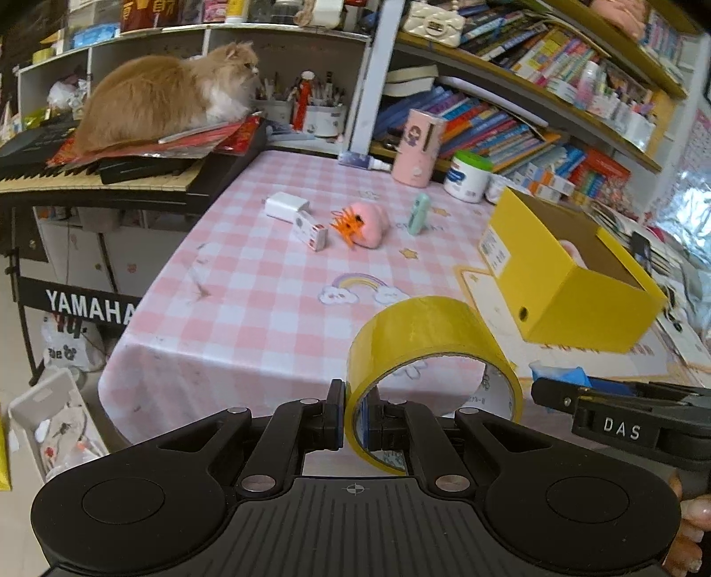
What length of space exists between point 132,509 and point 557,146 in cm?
108.0

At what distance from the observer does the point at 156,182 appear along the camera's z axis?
0.462 m

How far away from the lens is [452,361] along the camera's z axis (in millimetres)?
328

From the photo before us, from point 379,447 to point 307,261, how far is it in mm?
324

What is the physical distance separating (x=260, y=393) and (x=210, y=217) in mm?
283

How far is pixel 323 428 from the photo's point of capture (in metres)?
0.097

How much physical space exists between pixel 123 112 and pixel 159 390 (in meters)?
0.509

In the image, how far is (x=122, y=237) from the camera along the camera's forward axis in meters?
0.911

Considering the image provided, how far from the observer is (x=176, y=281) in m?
0.326

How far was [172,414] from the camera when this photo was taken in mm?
312

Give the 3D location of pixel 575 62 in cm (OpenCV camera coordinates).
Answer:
(59.7, -67.0, 57.3)

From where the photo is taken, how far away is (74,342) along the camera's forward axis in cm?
84.6

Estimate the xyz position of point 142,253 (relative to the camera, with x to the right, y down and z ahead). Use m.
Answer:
(-0.739, -0.183, 0.963)

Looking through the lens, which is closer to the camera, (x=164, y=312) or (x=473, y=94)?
(x=164, y=312)

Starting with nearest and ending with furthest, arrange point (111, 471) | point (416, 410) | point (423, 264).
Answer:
point (111, 471) → point (416, 410) → point (423, 264)

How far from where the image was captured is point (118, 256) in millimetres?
961

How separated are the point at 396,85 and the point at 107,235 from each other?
3.358 ft

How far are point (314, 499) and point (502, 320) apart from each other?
397 millimetres

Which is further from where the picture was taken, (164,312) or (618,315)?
(618,315)

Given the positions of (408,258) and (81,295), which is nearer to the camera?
(408,258)

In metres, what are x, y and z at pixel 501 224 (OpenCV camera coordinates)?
(0.220, -0.125, 0.464)

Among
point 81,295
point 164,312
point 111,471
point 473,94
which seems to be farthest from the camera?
point 81,295

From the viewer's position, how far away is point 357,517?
5.1 cm
